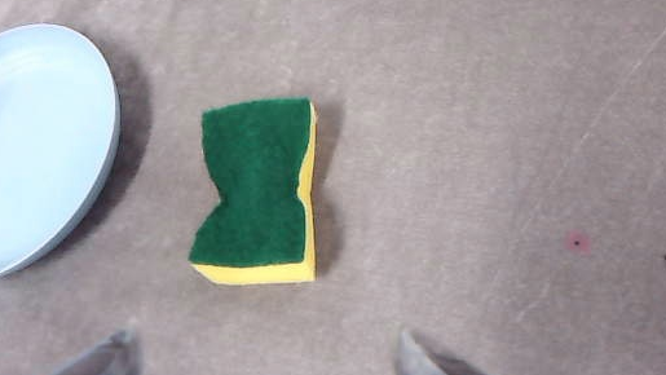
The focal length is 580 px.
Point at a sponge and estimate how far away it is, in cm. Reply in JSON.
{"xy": [255, 238], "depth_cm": 30.3}
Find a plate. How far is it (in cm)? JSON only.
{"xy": [5, 150], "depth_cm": 43.0}
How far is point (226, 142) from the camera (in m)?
0.33
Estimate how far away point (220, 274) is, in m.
0.32
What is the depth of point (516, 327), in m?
0.28
